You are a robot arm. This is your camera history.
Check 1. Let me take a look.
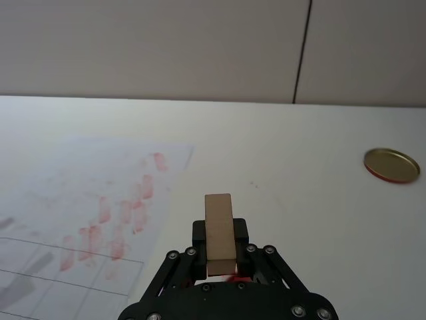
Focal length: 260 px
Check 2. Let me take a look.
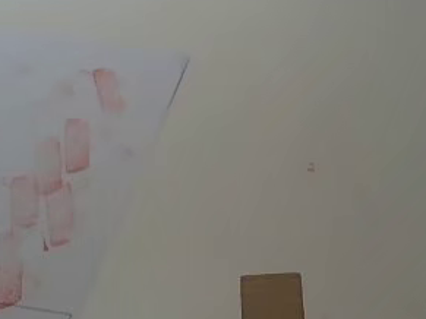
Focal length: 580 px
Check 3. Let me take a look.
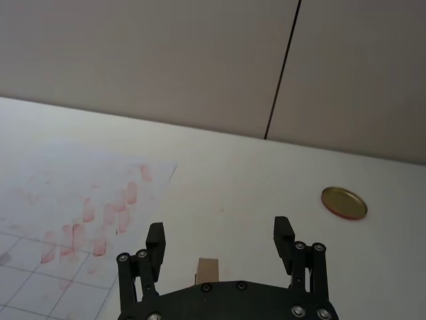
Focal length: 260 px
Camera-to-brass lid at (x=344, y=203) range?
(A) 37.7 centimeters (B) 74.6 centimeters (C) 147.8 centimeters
A
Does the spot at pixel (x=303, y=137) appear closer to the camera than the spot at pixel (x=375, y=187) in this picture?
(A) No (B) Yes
A
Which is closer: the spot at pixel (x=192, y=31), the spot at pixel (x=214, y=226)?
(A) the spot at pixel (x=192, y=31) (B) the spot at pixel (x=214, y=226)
B
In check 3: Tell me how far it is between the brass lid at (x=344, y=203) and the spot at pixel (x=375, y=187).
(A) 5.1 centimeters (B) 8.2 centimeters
B
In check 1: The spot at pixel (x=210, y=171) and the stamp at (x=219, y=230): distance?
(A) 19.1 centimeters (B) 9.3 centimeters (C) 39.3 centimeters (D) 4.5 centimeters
A
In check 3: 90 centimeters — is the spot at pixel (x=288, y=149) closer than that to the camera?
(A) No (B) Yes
B
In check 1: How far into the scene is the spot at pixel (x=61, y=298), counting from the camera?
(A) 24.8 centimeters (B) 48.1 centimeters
A
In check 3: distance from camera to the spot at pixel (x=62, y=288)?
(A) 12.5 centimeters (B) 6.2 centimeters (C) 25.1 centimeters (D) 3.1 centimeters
C
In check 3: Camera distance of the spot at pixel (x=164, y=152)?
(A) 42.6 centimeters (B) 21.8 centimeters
A
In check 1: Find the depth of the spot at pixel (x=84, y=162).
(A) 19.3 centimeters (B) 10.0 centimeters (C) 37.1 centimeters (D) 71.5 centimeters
C
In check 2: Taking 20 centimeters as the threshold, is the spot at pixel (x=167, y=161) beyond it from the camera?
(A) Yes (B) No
A
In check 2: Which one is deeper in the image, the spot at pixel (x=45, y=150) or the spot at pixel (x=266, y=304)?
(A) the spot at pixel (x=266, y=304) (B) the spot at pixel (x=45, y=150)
B
